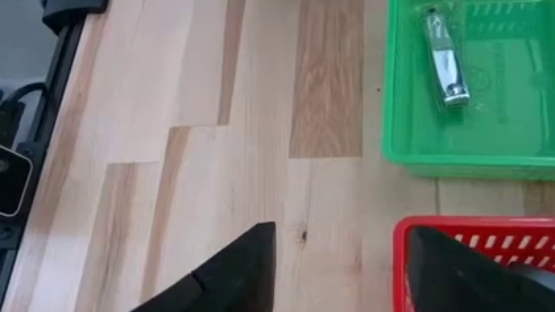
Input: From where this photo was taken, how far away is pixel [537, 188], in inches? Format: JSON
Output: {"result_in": 8.9}
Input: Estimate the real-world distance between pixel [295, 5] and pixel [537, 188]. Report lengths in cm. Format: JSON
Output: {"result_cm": 20.5}
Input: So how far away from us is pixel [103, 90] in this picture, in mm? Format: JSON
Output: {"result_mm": 334}
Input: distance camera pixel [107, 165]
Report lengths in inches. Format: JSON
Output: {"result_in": 12.1}
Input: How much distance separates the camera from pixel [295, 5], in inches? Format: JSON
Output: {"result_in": 12.5}
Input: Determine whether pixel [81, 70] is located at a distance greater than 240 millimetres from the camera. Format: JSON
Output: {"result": true}
